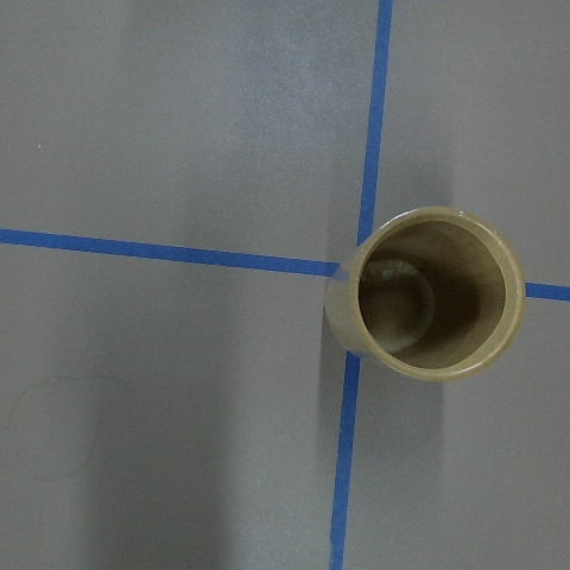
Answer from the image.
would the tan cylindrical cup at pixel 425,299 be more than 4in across No
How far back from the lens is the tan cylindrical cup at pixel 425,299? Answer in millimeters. It's 377mm away.
